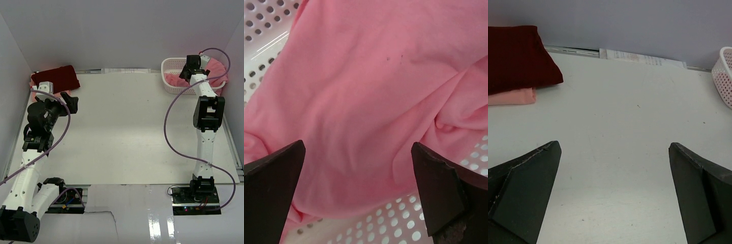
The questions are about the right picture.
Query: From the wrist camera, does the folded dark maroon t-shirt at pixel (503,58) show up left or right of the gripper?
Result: Left.
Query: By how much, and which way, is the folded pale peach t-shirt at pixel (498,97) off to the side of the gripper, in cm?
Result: 25.5 centimetres left.
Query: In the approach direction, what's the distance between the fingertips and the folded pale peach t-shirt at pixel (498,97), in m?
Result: 0.223 metres.
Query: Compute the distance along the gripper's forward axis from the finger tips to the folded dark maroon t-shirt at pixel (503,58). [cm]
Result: 30.1 centimetres.
